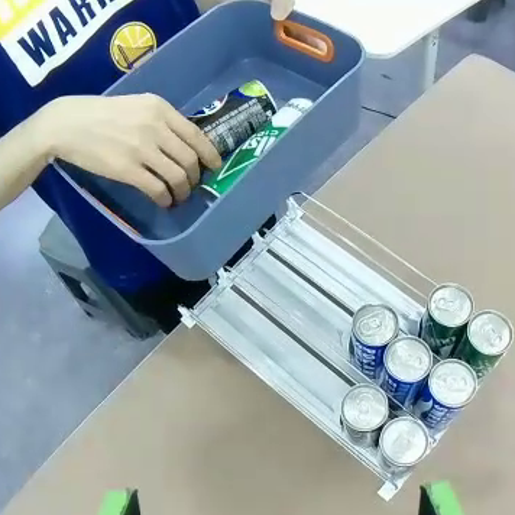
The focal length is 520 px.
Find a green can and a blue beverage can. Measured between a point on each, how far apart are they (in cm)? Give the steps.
Green can: at (489, 333), depth ≈ 53.3 cm
Blue beverage can: at (450, 386), depth ≈ 51.8 cm
Difference across the image ≈ 7.5 cm
Depth difference = 53.3 − 51.8 = 1.5 cm
Total distance = √(difference across the image² + depth difference²) = √(7.5² + 1.5²) = 7.6 cm
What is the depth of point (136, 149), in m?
0.41
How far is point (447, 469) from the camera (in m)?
0.62
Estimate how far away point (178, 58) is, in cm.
49.5
